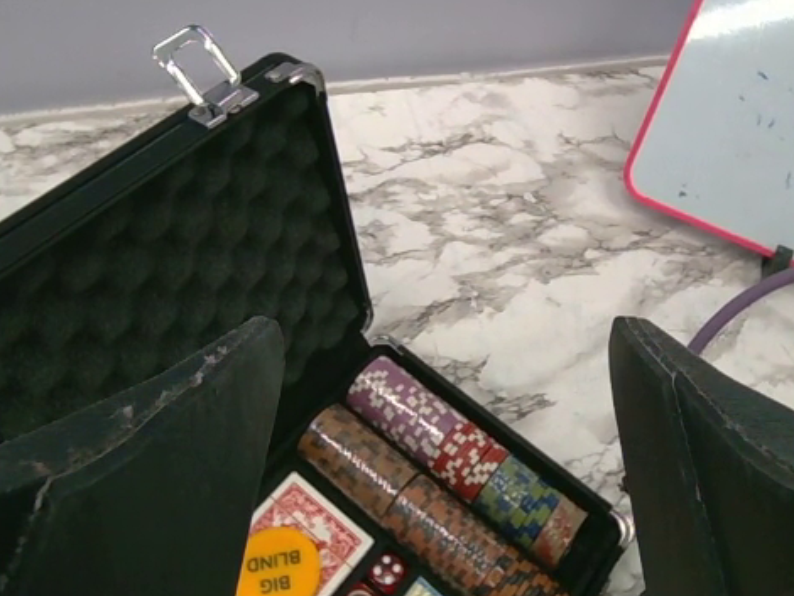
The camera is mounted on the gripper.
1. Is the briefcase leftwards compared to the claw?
yes
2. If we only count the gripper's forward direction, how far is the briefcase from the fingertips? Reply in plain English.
Along the gripper's pointing direction, the briefcase lies ahead of the fingertips by 0.139 m.
